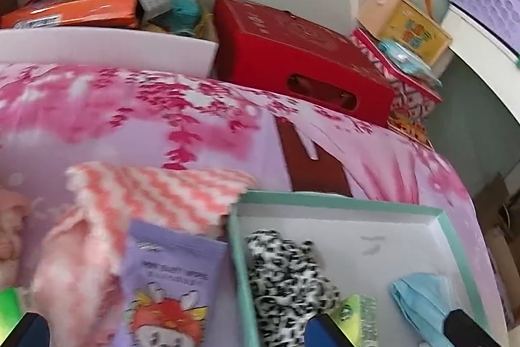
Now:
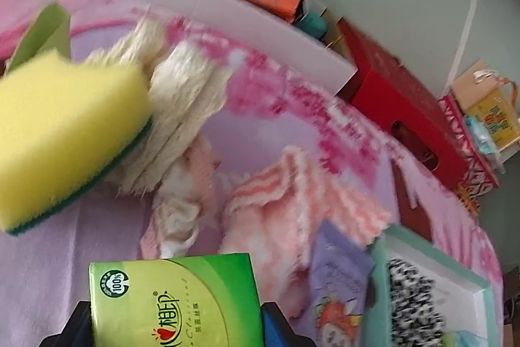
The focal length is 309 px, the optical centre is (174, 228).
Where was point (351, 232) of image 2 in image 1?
[180, 221]
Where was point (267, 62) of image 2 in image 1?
[115, 75]
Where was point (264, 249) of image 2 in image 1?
[65, 271]
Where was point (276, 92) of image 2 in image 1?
[118, 104]
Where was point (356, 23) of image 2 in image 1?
out of view
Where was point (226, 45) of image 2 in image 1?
[71, 77]
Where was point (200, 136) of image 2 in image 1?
out of view
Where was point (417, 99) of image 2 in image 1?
[311, 45]
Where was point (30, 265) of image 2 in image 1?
out of view
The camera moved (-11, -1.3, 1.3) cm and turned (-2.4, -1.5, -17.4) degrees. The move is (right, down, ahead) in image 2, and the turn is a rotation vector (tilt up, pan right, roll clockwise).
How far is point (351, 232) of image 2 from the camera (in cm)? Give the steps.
In image 1: (180, 221)
Lens distortion: too large to triangulate
Depth ≈ 18.7 cm
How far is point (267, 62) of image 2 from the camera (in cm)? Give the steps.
In image 1: (115, 75)
Lens distortion: too large to triangulate
Depth ≈ 31.0 cm
